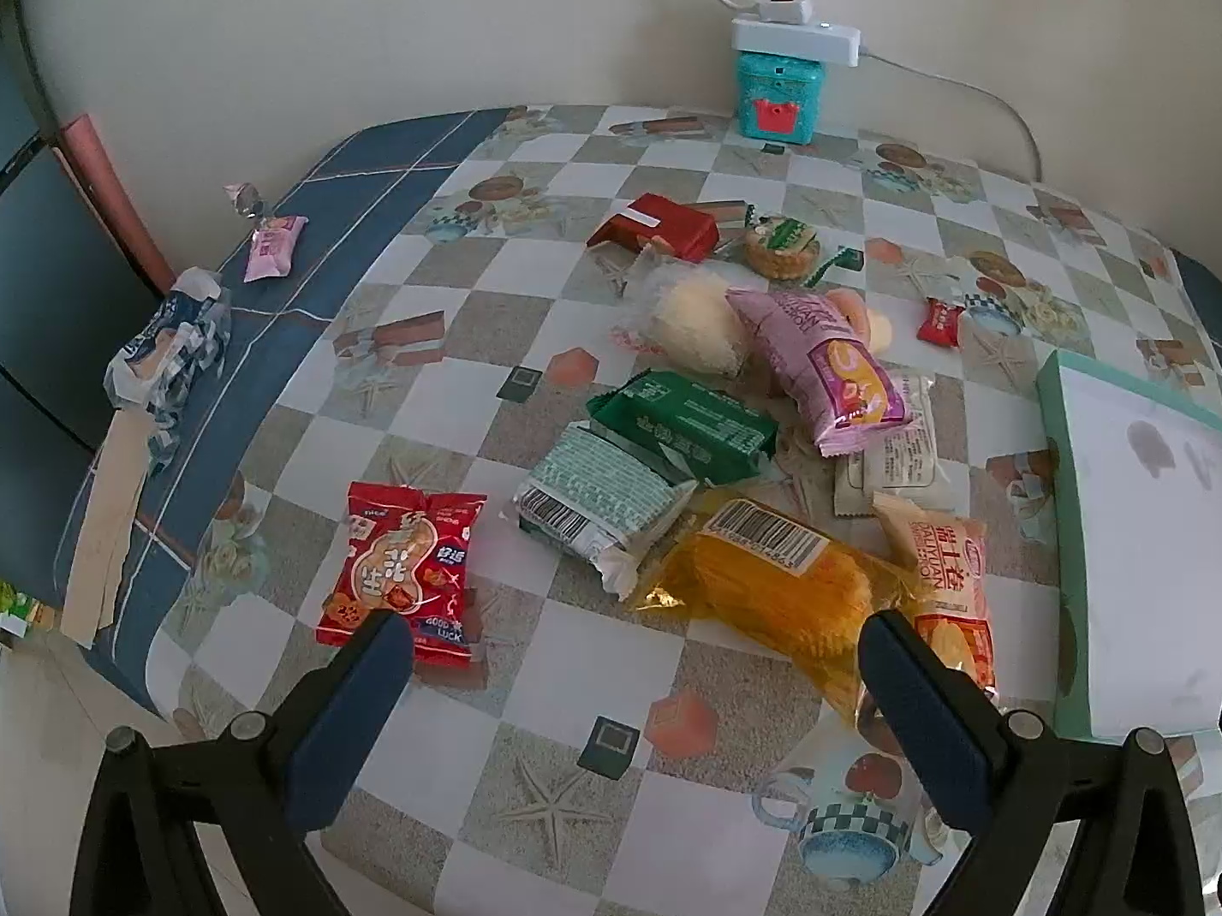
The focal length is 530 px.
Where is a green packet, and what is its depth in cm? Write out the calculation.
Pixel: (685, 428)
Endpoints: (611, 393), (759, 467)
Size in the image = √((759 - 611)² + (467 - 393)²) = 165 px
Actual size ≈ 7.4 cm
Depth = focal length × actual size / size in the image = 530 × 7.4 / 165 = 23.8 cm
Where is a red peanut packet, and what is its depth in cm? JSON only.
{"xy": [409, 537], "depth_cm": 21.0}
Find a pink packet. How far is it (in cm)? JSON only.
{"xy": [847, 397], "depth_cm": 20.8}
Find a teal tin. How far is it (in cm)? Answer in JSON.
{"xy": [780, 88], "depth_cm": 36.6}
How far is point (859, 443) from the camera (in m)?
0.215
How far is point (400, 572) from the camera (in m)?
0.204
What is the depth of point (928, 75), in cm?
35.2
